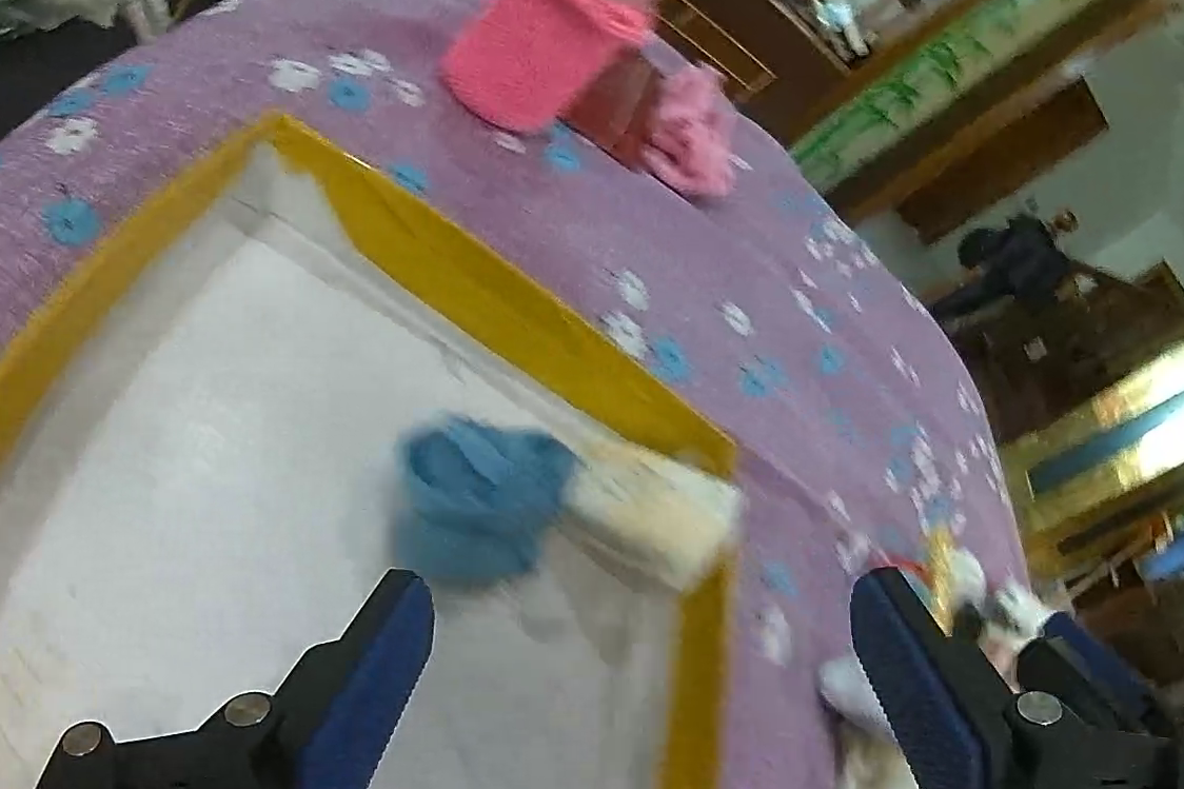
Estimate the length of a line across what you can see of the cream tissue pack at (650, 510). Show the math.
Physical span ≈ 4.3 cm
Endpoints: (626, 568), (673, 458)
Span in the image = √((673 − 626)² + (568 − 458)²) = 120 px
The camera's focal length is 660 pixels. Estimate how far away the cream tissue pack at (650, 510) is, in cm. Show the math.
Depth = focal length × physical span ÷ span in the image = 660 × 4.3 ÷ 120 = 23.6 cm
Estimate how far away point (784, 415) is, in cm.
39.6
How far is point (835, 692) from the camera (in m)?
0.29
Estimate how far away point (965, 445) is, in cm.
68.2
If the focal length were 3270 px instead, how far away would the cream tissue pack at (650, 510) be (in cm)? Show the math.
Depth = focal length × physical span ÷ span in the image = 3270 × 4.3 ÷ 120 = 117.2 cm
